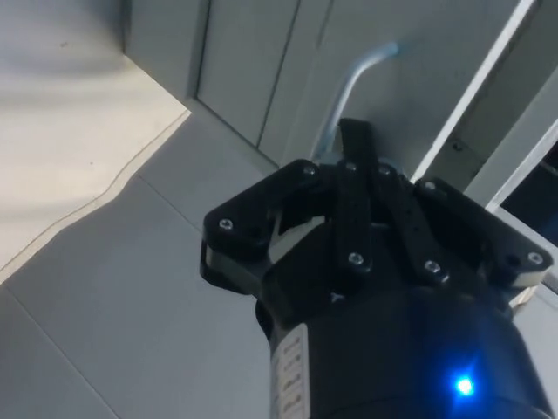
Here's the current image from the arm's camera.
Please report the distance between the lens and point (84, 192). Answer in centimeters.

Measured from the camera, point (84, 192) is 58.5 centimeters away.

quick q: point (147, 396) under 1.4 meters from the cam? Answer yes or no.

Yes.

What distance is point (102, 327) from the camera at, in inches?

The distance from the camera to point (102, 327) is 46.2 inches.

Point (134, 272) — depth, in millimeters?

The estimated depth of point (134, 272) from the camera is 1212 millimeters.

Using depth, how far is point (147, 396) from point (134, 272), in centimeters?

The distance of point (147, 396) from point (134, 272) is about 27.2 centimeters.

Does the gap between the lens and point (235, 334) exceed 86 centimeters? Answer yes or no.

Yes.

